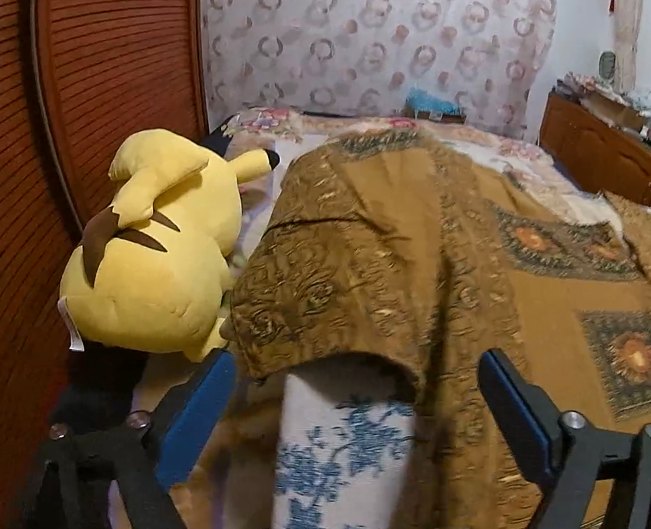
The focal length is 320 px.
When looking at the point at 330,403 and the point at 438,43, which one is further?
the point at 438,43

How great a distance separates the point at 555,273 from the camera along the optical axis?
0.711ft

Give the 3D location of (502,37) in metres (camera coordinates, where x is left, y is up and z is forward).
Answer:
(-1.016, 1.379, 1.382)

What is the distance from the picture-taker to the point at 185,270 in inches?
14.37

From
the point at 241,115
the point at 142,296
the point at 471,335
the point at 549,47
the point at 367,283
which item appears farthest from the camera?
the point at 549,47

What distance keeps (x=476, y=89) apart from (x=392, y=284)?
201.9 cm

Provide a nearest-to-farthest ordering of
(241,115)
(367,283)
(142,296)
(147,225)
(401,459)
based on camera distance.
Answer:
(401,459), (367,283), (142,296), (147,225), (241,115)

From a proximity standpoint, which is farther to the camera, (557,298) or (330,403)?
(557,298)

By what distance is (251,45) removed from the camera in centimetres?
156.1

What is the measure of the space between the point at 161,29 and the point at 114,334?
32.16 inches

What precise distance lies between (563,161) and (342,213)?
82.04 inches

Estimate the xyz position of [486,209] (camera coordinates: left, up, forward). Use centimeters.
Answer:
(-14.1, 5.0, 26.1)

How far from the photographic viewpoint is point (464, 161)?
0.30 m

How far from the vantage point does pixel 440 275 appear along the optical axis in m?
0.19

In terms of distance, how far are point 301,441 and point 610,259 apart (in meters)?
0.32

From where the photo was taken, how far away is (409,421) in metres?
0.14

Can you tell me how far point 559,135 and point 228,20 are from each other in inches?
84.59

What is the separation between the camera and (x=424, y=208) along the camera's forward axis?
21.9 cm

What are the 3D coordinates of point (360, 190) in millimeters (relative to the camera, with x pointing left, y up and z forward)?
(-25, 54, 233)

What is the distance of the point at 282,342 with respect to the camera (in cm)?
17.9

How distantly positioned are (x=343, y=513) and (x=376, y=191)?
20.4 cm

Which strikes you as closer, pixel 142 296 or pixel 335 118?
pixel 142 296

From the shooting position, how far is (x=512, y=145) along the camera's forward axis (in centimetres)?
119.6
